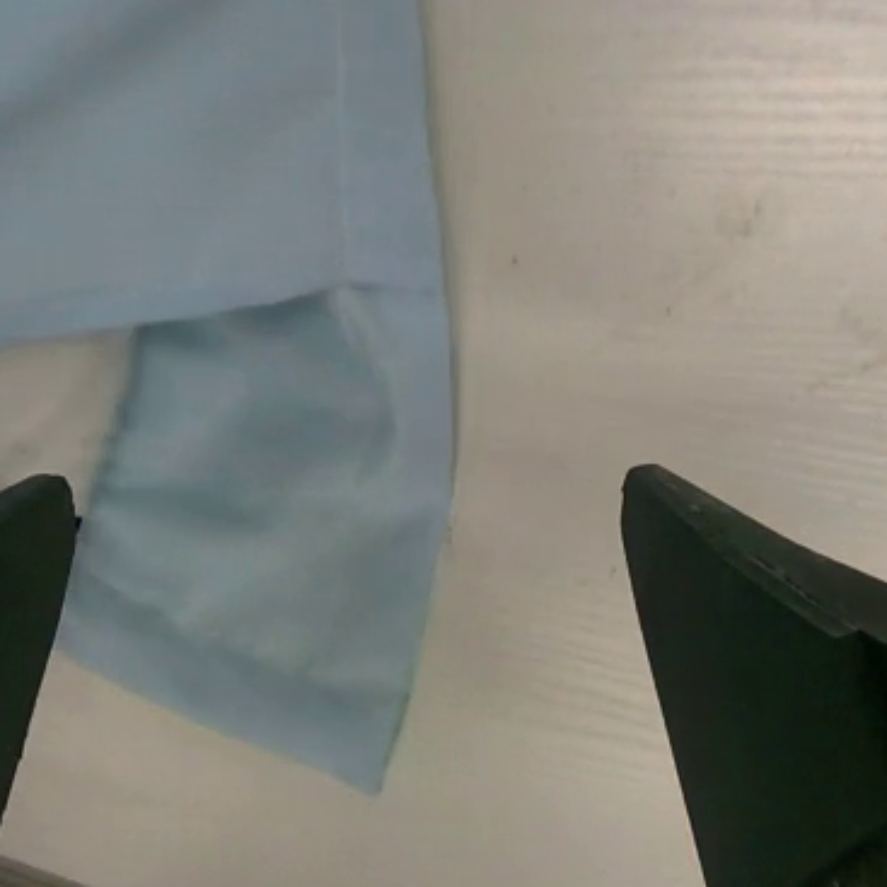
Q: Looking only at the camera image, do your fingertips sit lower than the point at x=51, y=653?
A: no
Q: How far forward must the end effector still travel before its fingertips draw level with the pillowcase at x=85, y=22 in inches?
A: about 6.8 inches
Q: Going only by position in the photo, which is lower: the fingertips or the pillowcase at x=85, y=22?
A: the fingertips
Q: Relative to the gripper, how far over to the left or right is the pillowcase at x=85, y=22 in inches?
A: 3.1 inches to the left
